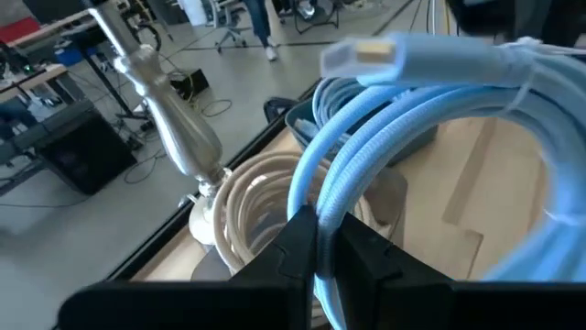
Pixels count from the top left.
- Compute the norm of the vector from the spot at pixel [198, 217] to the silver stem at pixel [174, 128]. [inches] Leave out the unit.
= 5.6
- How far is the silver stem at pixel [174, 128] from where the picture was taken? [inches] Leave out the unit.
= 12.1
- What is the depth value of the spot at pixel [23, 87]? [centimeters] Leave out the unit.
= 212.9
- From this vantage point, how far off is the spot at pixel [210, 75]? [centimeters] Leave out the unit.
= 374.4
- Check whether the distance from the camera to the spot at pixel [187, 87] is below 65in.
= no
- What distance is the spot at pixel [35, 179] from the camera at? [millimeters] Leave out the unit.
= 2806
